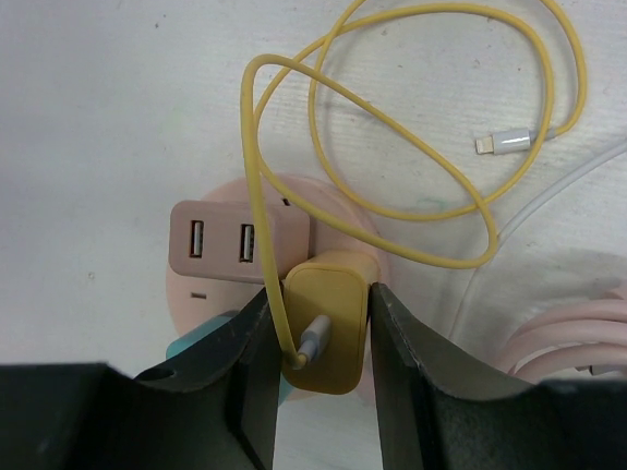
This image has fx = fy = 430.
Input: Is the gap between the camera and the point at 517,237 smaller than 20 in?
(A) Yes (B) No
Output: (A) Yes
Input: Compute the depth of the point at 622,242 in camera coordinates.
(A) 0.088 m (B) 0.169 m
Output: (B) 0.169 m
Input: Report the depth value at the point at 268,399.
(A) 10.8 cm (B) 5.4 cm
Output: (A) 10.8 cm
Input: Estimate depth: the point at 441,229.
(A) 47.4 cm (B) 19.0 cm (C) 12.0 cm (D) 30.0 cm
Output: (B) 19.0 cm
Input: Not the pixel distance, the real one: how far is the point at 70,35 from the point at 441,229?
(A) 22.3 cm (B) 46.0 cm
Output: (A) 22.3 cm
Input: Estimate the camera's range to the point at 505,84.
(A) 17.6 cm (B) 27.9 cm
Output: (A) 17.6 cm
